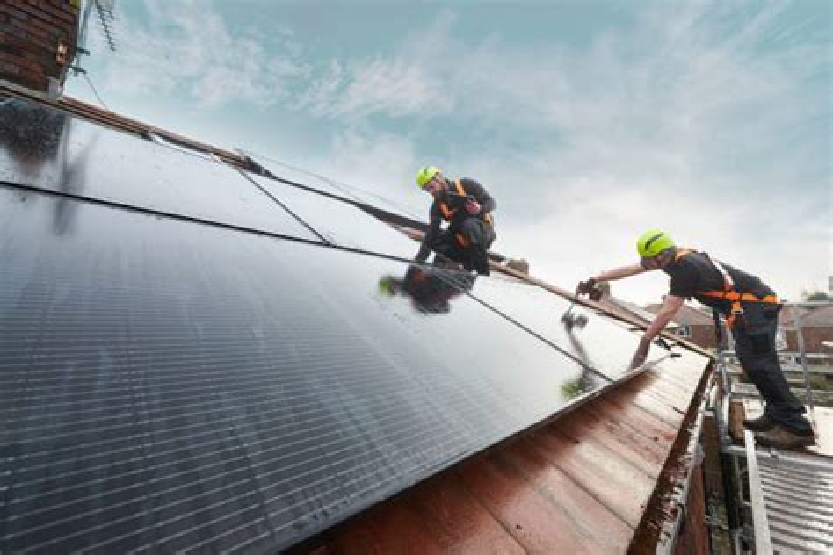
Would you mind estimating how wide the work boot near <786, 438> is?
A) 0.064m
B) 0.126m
B)
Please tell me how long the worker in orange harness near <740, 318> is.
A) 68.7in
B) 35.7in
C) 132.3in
A)
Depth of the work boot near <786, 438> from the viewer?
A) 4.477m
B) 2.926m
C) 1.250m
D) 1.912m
B)
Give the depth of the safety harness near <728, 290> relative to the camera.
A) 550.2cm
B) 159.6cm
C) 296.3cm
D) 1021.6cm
C)
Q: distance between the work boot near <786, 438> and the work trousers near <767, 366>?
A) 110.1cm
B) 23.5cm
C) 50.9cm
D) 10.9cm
C)
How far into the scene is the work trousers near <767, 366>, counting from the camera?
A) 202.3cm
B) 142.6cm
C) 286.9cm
C)
